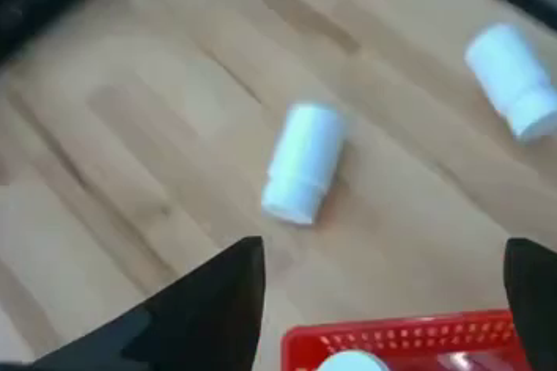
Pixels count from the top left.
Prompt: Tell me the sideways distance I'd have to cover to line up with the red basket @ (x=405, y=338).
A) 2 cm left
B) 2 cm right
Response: B)

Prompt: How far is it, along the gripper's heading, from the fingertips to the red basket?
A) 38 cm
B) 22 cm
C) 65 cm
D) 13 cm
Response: D)

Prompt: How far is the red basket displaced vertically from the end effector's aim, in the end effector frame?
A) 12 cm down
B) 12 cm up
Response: A)

